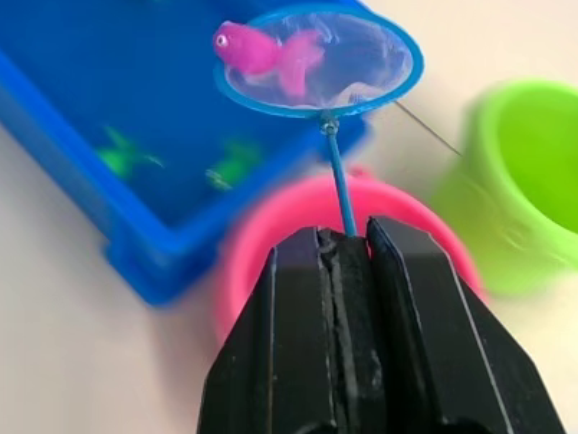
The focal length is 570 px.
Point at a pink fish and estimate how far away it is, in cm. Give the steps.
Pixel: (245, 48)
Opposite edges: (217, 55), (313, 64)
Apparent span = sqrt((313 - 217)**2 + (64 - 55)**2) = 96 px
Real span ~ 3.7 cm
Distance from the camera = focal length * real span / apparent span = 570 * 3.7 / 96 = 22.0 cm
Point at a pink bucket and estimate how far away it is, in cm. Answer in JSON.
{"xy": [260, 237], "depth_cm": 25.7}
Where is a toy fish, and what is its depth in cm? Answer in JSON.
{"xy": [245, 155], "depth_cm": 32.6}
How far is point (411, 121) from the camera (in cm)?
39.7
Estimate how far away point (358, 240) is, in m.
0.086
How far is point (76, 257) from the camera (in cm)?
28.4
